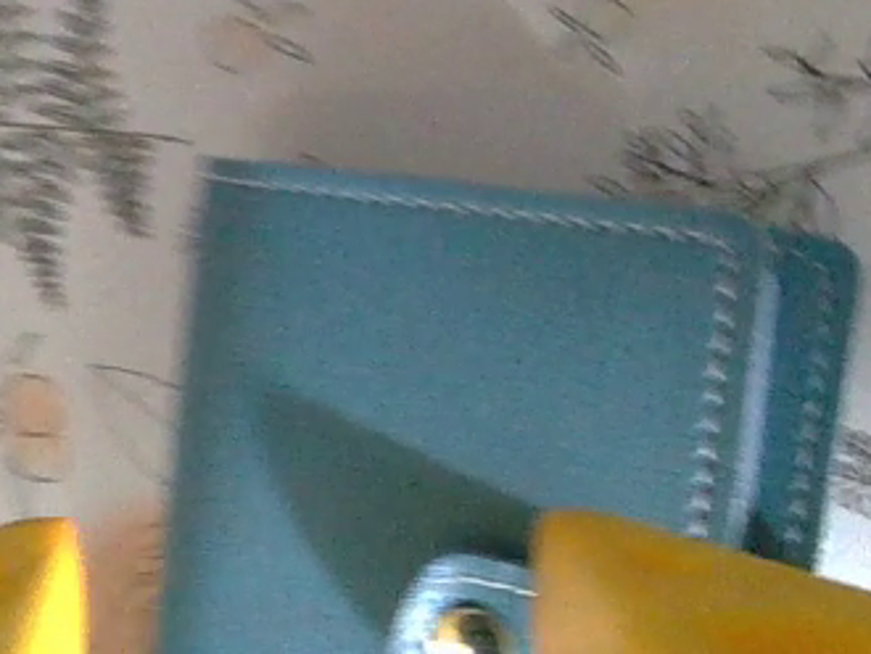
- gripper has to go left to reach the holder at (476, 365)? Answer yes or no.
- no
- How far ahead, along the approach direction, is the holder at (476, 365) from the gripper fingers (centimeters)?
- around 2.7 centimeters
